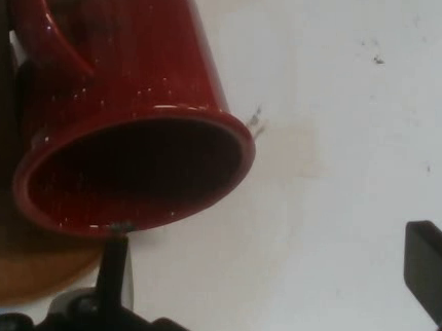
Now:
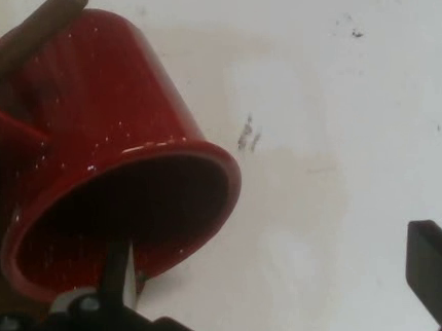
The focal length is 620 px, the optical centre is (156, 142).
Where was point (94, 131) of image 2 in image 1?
[137, 79]
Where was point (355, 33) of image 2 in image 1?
[376, 59]
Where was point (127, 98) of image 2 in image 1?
[174, 57]
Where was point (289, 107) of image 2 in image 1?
[297, 110]
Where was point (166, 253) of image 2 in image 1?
[156, 211]
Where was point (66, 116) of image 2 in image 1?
[113, 57]
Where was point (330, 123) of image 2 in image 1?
[331, 136]
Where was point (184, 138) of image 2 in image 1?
[217, 109]
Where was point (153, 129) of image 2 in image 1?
[192, 93]
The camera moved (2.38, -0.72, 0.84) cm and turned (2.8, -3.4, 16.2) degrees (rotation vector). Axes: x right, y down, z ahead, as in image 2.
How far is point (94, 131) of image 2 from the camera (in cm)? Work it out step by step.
Same point in image 1: (137, 79)
Lens distortion: small
Without the rotation = (137, 79) rotated by (-2.8, 3.4, -16.2) degrees = (161, 112)
Parallax in x = 161 − 94 = 67 px
Pixels from centre = 161 − 156 = 5 px
Depth = (focal length × move right − pixels from centre × move ahead) / parallax = (620 × 2.38 − 5 × 0.84) / 67 = (1475.6 − 4.2) / 67 = 1471.4 / 67 = 22.0 cm
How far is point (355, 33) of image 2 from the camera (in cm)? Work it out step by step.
Same point in image 1: (376, 59)
Lens distortion: small
Without the rotation = (376, 59) rotated by (-2.8, 3.4, -16.2) degrees = (388, 24)
Parallax in x = 388 − 355 = 33 px
Pixels from centre = 388 − 156 = 232 px
Depth = (focal length × move right − pixels from centre × move ahead) / parallax = (620 × 2.38 − 232 × 0.84) / 33 = (1475.6 − 194.88) / 33 = 1280.72 / 33 = 38.8 cm
